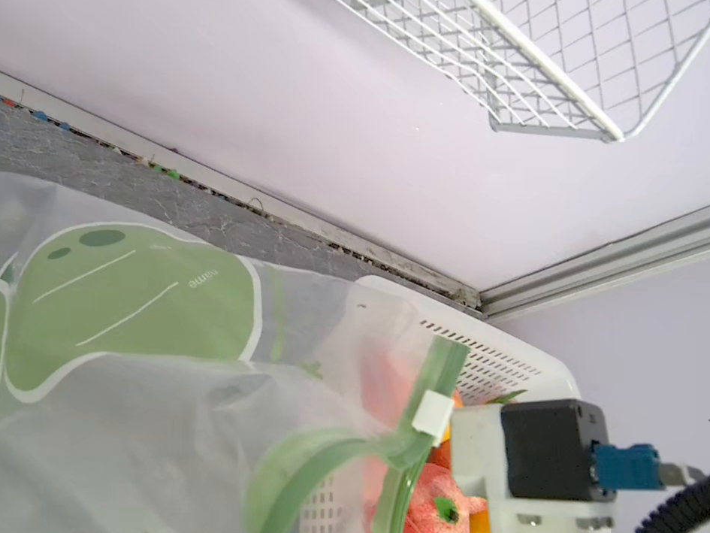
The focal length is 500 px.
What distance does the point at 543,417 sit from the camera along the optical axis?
0.18 m

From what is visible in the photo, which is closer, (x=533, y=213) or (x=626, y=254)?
(x=533, y=213)

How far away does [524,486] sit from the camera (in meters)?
0.18

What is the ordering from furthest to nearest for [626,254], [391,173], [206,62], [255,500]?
[626,254], [391,173], [206,62], [255,500]

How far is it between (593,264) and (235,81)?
494 millimetres

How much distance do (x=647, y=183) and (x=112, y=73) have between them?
0.52 meters

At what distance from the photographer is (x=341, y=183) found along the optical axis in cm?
54.4

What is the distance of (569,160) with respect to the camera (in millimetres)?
545

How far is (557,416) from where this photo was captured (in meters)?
0.18

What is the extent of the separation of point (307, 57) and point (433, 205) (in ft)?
0.77

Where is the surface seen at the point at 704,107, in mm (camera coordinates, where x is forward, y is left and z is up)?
(499, -277, 120)

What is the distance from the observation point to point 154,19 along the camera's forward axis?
0.36 metres

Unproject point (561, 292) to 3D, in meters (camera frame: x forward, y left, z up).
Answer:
(0.724, -0.253, -0.033)

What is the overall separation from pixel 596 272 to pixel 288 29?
1.589 ft

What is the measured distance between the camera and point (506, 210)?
0.61m

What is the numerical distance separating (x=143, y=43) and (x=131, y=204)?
0.12m

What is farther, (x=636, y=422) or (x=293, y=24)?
(x=636, y=422)

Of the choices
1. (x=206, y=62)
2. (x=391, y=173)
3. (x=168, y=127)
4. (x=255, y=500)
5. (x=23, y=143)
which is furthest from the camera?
(x=391, y=173)

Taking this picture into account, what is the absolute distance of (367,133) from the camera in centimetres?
48.7

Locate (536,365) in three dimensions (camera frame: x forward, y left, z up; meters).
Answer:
(0.579, -0.181, -0.099)

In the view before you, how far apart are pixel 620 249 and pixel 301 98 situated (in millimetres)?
438

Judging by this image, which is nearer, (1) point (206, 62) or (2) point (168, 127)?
(1) point (206, 62)

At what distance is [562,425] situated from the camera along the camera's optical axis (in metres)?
0.18
